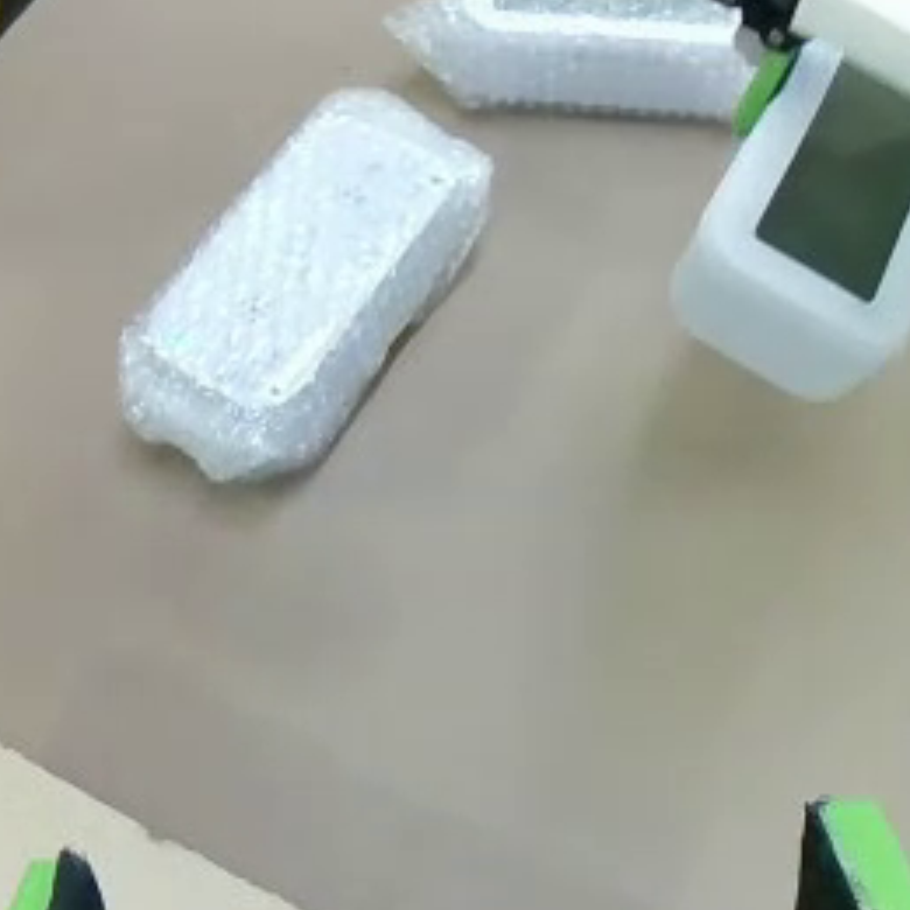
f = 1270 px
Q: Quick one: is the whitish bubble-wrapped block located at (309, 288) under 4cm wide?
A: Nope.
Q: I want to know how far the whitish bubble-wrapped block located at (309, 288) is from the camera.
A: Around 480mm.
